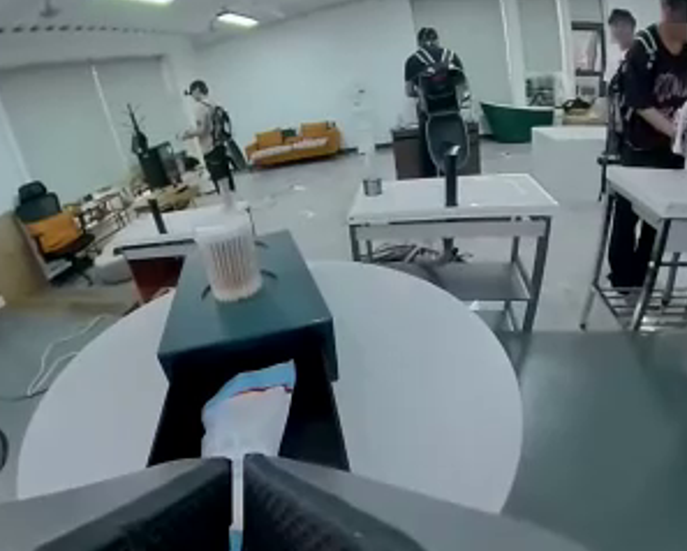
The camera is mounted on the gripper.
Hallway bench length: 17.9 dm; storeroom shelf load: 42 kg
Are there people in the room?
Yes, several people are standing in the background.
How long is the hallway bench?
17.9 dm
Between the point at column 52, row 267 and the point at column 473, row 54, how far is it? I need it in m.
7.00 meters
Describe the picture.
A gripper faces a white round table holding a dark green box with an open drawer containing a white and blue packet, in a large room with tables, a sofa and people.
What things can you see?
Round table, dark green box, open drawer, packet, container of thin sticks, tables, sofa, office chair, people.
